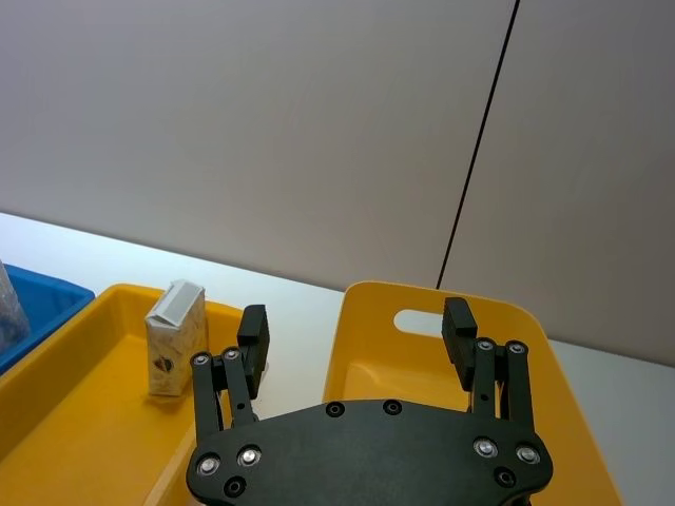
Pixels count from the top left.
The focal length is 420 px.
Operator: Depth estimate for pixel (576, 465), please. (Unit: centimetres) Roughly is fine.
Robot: approx. 32 centimetres
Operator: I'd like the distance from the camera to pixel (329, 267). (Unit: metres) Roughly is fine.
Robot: approx. 0.62 metres
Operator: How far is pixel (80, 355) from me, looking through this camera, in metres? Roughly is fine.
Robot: approx. 0.42 metres
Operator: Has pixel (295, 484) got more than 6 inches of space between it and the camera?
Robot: no
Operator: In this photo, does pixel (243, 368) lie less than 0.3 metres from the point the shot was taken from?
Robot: yes
